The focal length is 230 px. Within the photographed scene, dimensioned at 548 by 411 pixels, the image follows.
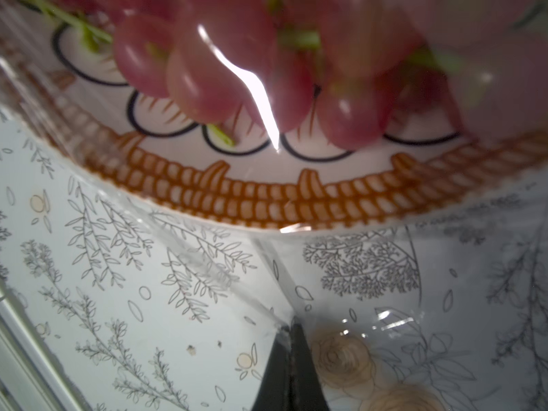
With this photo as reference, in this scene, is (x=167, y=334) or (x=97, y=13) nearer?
(x=97, y=13)

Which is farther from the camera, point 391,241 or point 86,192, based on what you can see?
point 86,192

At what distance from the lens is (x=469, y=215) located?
81mm

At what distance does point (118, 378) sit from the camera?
0.13 m

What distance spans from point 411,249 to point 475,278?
0.089ft

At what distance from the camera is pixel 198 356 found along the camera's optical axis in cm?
11.7

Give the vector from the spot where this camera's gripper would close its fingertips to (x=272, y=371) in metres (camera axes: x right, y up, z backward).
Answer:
(-0.006, 0.005, 0.026)

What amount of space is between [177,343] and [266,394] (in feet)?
0.25

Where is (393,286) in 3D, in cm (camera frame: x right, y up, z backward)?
(4.9, -3.1, -9.2)

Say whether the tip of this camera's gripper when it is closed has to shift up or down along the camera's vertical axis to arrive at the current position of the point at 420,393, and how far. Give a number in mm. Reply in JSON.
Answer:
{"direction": "down", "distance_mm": 26}

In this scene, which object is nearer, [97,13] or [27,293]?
[97,13]

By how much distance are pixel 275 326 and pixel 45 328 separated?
0.423 feet

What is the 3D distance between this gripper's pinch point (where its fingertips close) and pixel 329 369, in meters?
0.03

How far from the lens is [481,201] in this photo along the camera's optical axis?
0.257 feet

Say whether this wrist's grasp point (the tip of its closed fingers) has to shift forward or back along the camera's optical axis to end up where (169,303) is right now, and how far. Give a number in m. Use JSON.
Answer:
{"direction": "forward", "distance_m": 0.020}

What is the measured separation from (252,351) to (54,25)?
0.463 ft

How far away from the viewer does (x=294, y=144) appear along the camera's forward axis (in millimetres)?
75

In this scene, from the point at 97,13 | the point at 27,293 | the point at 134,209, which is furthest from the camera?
the point at 27,293

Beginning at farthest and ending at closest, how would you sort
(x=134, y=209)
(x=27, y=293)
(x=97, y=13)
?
(x=27, y=293), (x=134, y=209), (x=97, y=13)

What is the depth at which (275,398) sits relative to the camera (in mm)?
60

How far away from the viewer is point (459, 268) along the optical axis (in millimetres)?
86

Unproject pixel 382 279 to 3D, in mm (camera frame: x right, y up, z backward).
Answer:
(45, -28, -92)

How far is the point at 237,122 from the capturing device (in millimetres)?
73

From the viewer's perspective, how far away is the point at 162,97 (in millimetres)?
78

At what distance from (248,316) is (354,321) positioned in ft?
0.16

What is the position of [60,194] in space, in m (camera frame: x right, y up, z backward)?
(-0.100, 0.005, -0.114)

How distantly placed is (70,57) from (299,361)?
0.425ft
